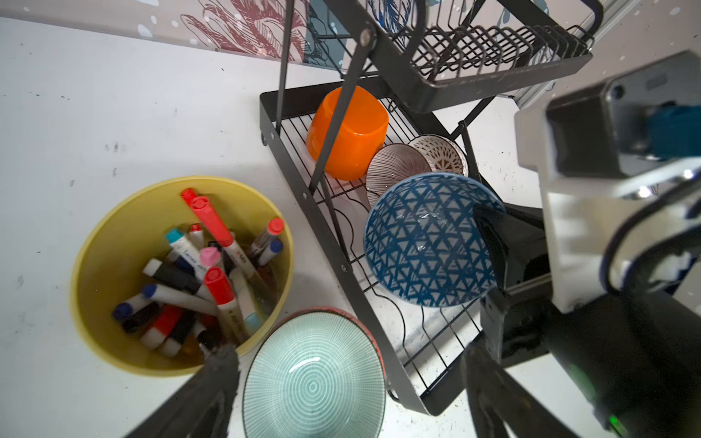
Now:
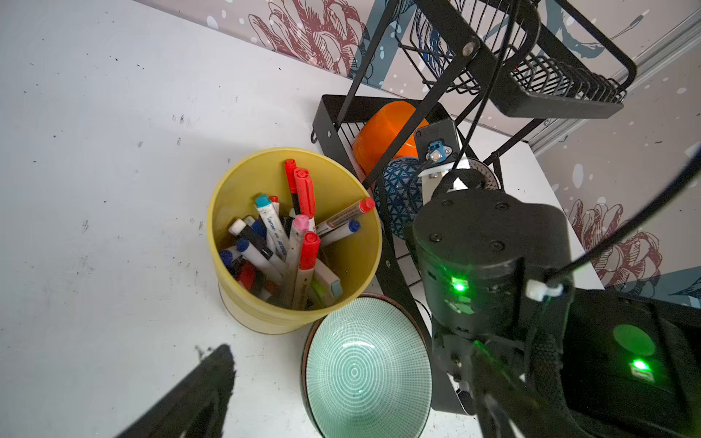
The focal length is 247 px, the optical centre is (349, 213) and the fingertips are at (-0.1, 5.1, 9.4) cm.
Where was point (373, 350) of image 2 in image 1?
[332, 361]
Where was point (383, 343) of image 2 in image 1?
[341, 353]
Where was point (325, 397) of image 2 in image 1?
[278, 421]
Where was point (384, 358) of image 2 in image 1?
[343, 368]
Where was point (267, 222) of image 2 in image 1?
[186, 256]
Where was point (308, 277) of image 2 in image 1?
[233, 309]
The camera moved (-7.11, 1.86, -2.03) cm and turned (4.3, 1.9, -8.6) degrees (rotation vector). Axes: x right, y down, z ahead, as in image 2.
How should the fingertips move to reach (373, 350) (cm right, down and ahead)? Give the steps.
Match in image 1: (332, 361)
Lens distortion: small
Without the rotation = (332, 361) rotated by (-4.3, -1.9, 8.6) degrees = (298, 383)
Disparity in x = 298 - 373 = -75 px
Pixels from centre = 298 - 349 = -51 px
Depth = (focal length * move right - pixels from centre * move ahead) / disparity = (247 * (-7.11) - (-51) * (-2.03)) / (-75) = (-1756.17 - 103.53) / (-75) = -1859.7 / (-75) = 24.8 cm
Right of the camera ≈ 2.5 cm
Down from the camera ≈ 12.9 cm
From the fingertips = (right, down, depth) - fingertips = (2.5, 12.9, 24.8) - (-0.1, 5.1, 9.4) = (2.6, 7.8, 15.4) cm
Between the fingers? no
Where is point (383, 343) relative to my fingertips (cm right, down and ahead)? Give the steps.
Match in image 1: (341, 353)
Lens distortion: small
Without the rotation = (341, 353) rotated by (-4.3, -1.9, 8.6) degrees = (309, 375)
Disparity in x = 309 - 383 = -74 px
Pixels from centre = 309 - 349 = -40 px
Depth = (focal length * move right - pixels from centre * move ahead) / disparity = (247 * (-7.11) - (-40) * (-2.03)) / (-74) = (-1756.17 - 81.2) / (-74) = -1837.37 / (-74) = 24.8 cm
Right of the camera ≈ 3.5 cm
Down from the camera ≈ 12.3 cm
From the fingertips = (right, down, depth) - fingertips = (3.5, 12.3, 24.8) - (-0.1, 5.1, 9.4) = (3.6, 7.2, 15.4) cm
Between the fingers? no
